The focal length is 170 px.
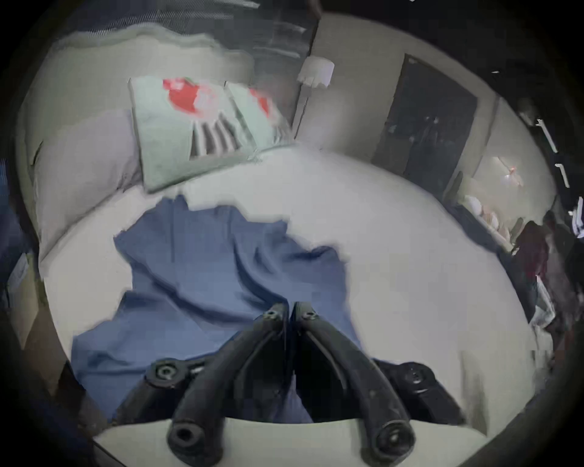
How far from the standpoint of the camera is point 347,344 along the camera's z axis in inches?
2.59

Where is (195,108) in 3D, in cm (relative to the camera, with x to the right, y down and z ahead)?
(-27.0, -35.3, 35.2)

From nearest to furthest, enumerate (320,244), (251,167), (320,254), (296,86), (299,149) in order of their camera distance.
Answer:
(320,254), (320,244), (251,167), (299,149), (296,86)

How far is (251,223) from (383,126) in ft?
9.120

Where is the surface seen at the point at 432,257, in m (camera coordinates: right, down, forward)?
(0.362, 0.060, 0.351)

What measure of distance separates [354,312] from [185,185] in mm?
444

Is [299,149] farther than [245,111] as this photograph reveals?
Yes

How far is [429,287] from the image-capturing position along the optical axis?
26.6cm

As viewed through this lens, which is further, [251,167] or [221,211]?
[251,167]

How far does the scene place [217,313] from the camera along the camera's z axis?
157mm

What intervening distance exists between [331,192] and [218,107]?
45.2cm

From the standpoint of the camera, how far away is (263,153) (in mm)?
707

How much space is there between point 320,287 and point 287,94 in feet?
8.115

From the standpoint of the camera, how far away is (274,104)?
2.746 feet

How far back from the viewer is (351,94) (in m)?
1.913

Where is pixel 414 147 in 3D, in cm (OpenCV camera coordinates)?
(190.0, -135.8, 204.7)

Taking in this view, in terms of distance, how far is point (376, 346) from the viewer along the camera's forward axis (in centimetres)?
16.9

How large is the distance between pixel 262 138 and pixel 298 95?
7.143 ft

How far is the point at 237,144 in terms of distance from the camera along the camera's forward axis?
0.466 meters

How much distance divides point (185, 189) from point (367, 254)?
1.389 feet

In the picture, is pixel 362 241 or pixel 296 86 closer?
pixel 362 241

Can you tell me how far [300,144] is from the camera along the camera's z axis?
1050 mm

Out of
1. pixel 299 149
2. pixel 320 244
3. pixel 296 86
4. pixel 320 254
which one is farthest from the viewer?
pixel 296 86
